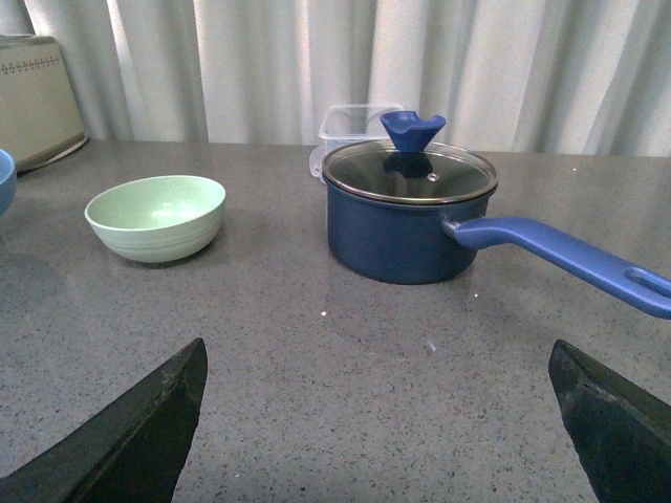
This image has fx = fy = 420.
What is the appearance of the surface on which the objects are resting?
The objects are resting on a flat, grey-brown surface with a speckled pattern.
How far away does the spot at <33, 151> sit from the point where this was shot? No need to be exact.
I'd say 650 millimetres.
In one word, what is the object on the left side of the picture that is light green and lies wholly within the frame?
Bowl
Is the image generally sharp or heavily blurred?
The image is generally sharp, with the main objects clearly visible.
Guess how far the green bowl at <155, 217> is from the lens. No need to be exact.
The camera is 473 millimetres from the green bowl at <155, 217>.
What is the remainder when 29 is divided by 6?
The remainder is 5, because 6 multiplied by 4 is 24 and 29 minus 24 is 5.
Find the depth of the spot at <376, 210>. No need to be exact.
Maybe 354 millimetres.
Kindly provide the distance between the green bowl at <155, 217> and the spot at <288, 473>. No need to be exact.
Somewhere around 342 millimetres.
